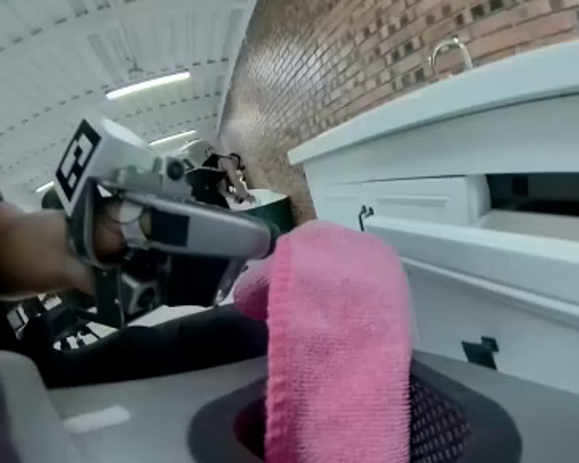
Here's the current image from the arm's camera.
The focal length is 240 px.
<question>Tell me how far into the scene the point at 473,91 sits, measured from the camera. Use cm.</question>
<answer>22 cm or so.</answer>
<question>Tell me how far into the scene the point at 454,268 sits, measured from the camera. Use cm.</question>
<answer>16 cm or so.</answer>
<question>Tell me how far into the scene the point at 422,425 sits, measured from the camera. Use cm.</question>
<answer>6 cm or so.</answer>
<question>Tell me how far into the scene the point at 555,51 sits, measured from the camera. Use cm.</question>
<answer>11 cm or so.</answer>
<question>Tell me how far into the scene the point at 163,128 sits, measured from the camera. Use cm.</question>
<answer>520 cm or so.</answer>
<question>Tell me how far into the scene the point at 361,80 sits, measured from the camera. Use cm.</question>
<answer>104 cm or so.</answer>
